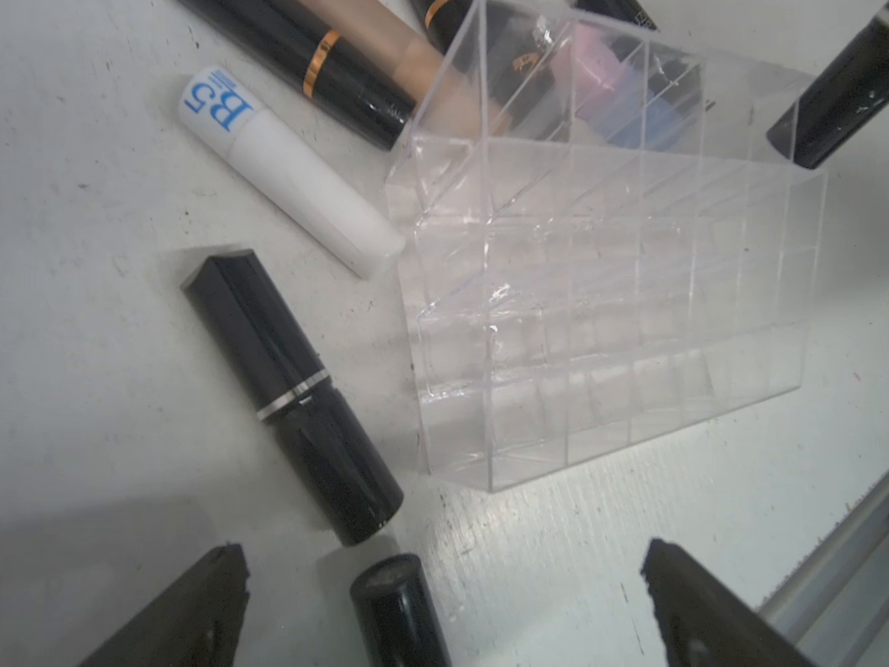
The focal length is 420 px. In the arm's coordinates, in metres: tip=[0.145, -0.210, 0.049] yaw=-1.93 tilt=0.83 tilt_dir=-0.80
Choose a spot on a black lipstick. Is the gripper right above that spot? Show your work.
Black lipstick: pixel (294, 393)
Spot straight below the gripper: (385, 531)
Error right in the picture ≈ -0.028 m
Error up in the picture ≈ 0.034 m
Picture right, in the arm's axes = (cos(yaw), sin(yaw)) = (cos(-1.93), sin(-1.93)) = (-0.352, -0.936)
Picture up, in the arm's axes = (-sin(yaw), cos(yaw)) = (0.936, -0.352)
Move = error right × picture right + error up × picture up = -0.028 × (-0.352, -0.936) + 0.034 × (0.936, -0.352) = (0.042, 0.014) m
Target = tip + move = (0.145, -0.210) + (0.042, 0.014) = (0.187, -0.196) m
Distance to move = √(0.042² + 0.014²) = 0.044 m
Lined up (within 0.02 m)? 0.044 ≥ 0.02, so no
